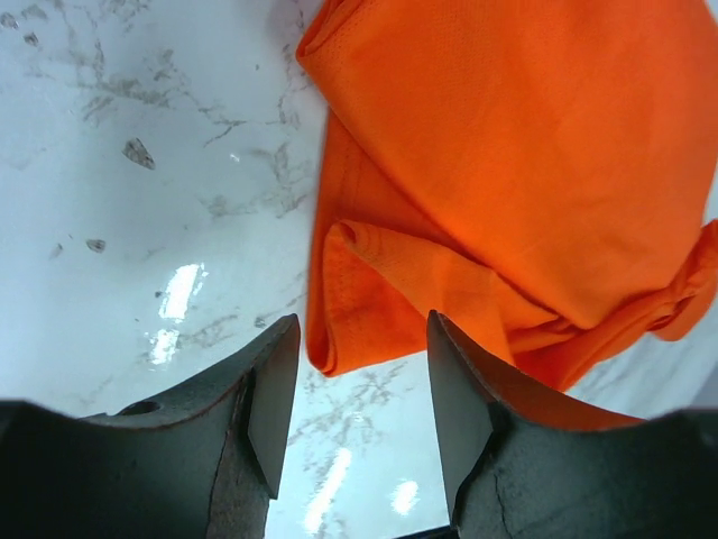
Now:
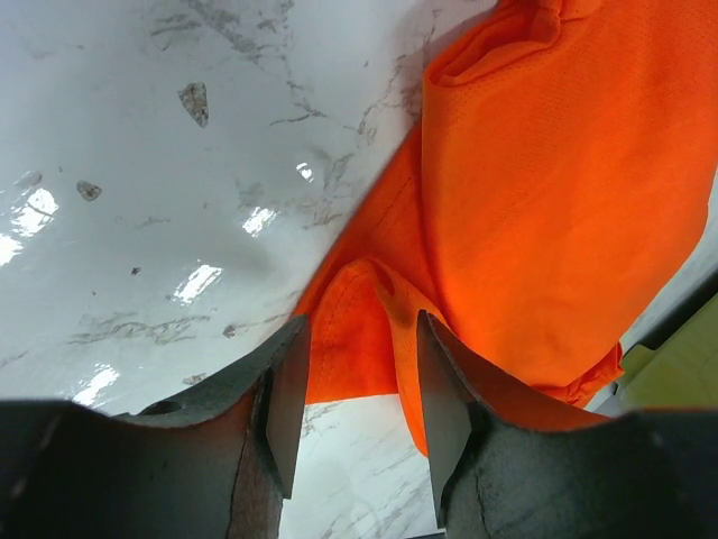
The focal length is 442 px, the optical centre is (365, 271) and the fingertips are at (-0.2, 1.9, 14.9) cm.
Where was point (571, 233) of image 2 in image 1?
[562, 126]
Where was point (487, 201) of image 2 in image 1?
[434, 131]
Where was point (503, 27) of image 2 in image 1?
out of view
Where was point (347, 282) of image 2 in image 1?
[338, 249]
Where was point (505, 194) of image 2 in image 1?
[453, 117]
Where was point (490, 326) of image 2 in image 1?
[517, 246]
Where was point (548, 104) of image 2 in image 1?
[445, 21]
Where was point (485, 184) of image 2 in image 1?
[420, 117]
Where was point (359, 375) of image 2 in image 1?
[401, 330]
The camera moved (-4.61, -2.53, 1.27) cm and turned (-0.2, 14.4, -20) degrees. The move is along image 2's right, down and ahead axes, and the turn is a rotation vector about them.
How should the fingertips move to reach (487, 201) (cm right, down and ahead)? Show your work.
Same point in image 1: (434, 131)
Lens distortion: small
Corrected for the turn = (434, 131) rotated by (0.2, -14.4, 20) degrees = (368, 145)
Disparity in x = 368 - 487 = -119 px
Pixels from centre = 368 - 365 = 3 px
Depth = (focal length * move right - pixels from centre * move ahead) / disparity = (442 * (-4.61) - 3 * 1.27) / (-119) = (-2037.62 - 3.81) / (-119) = -2041.43 / (-119) = 17.2 cm
Right of the camera = (x - centre x) * depth / focal length = (487 - 365) * 17.2 / 442 = 4.7 cm
Down from the camera = (y - centre y) * depth / focal length = (201 - 271) * 17.2 / 442 = -2.7 cm
From the fingertips = (right, down, depth) - fingertips = (4.7, -2.7, 17.2) - (-0.2, 1.9, 14.9) = (4.9, -4.6, 2.3) cm
Between the fingers? no
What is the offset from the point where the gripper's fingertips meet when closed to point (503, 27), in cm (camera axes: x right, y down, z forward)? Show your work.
Same point in image 1: out of view, so can't triangulate
Depth ≈ 13.3 cm
Right of the camera = (x - centre x) * depth / focal length = (503 - 365) * 13.3 / 442 = 4.2 cm
Down from the camera = (y - centre y) * depth / focal length = (27 - 271) * 13.3 / 442 = -7.3 cm
From the fingertips = (right, down, depth) - fingertips = (4.2, -7.3, 13.3) - (-0.2, 1.9, 14.9) = (4.4, -9.2, -1.6) cm
Between the fingers? no
